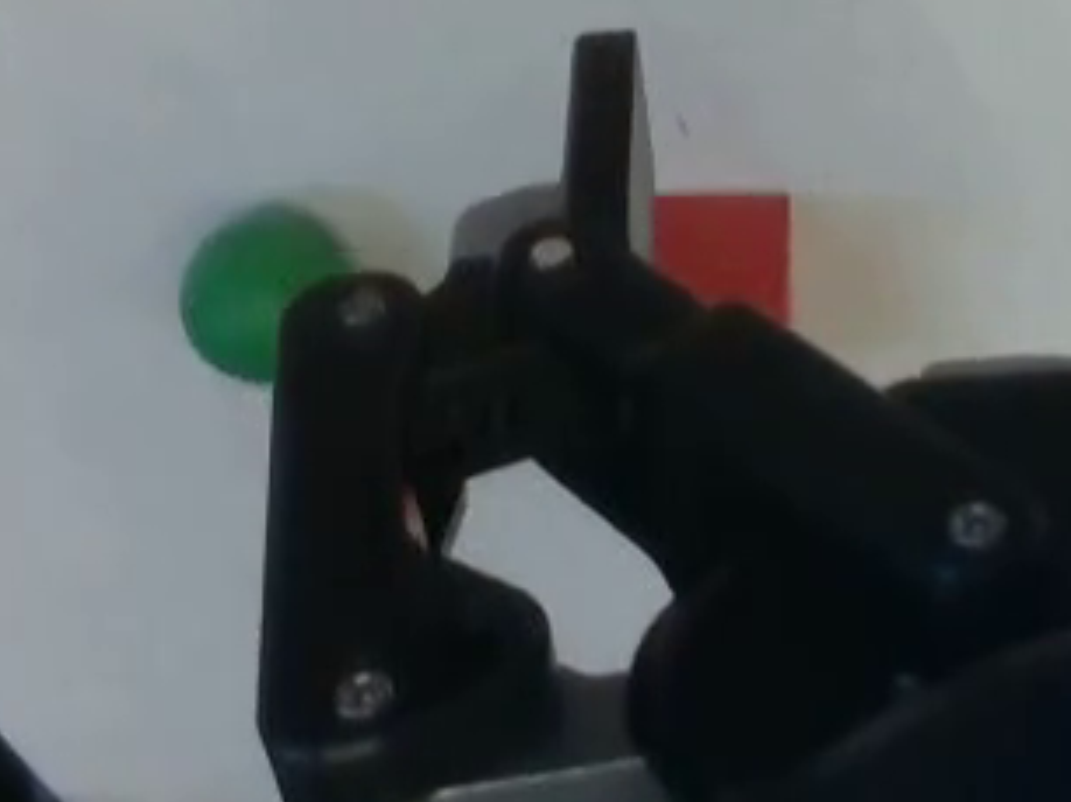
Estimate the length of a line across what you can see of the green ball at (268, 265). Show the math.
Actual span ≈ 4.4 cm
Endpoints: (204, 356), (306, 213)
Apparent span = √((306 − 204)² + (356 − 213)²) = 176 px
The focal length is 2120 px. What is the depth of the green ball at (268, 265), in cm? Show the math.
Distance = focal length × actual span ÷ apparent span = 2120 × 4.4 ÷ 176 = 53.0 cm
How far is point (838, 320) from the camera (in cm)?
56.1
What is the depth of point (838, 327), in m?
0.563
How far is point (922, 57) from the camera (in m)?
0.505
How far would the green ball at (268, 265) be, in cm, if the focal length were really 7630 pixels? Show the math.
Distance = focal length × actual span ÷ apparent span = 7630 × 4.4 ÷ 176 = 190.8 cm
